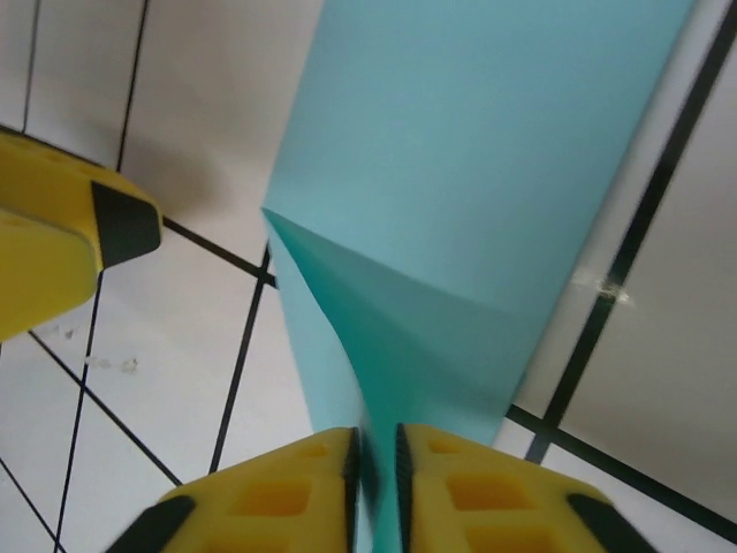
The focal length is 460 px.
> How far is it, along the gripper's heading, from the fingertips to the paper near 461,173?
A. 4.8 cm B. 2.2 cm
A
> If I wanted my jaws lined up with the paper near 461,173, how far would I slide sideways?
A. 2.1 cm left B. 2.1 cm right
B
